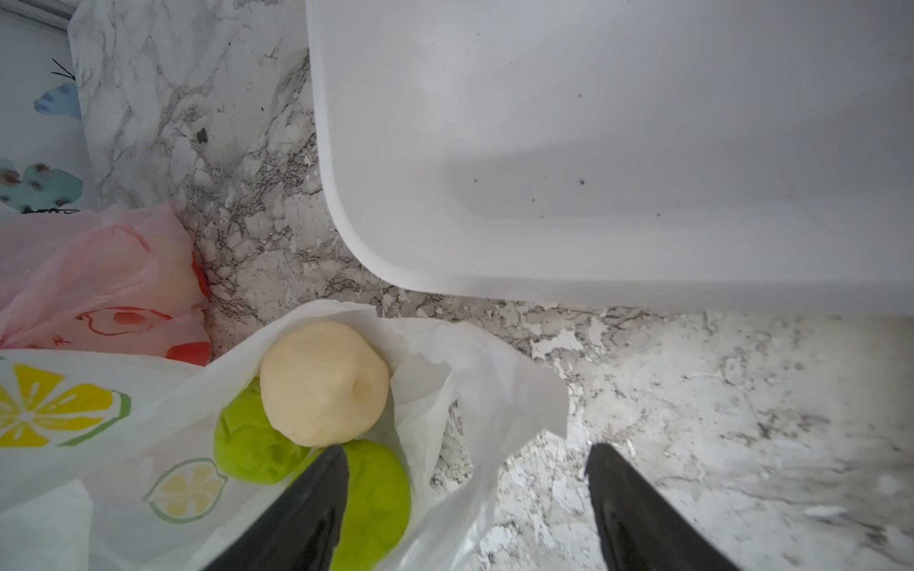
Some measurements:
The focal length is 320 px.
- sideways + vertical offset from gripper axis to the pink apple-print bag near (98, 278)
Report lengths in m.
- left by 0.285 metres and down by 0.020 metres
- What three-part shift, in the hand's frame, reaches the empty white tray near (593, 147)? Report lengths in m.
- right by 0.062 metres, up by 0.074 metres and forward by 0.100 metres
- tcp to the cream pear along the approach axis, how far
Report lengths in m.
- 0.063 metres
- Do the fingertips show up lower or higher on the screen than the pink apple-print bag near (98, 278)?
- lower
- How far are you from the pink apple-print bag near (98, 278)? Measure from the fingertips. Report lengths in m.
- 0.328 metres
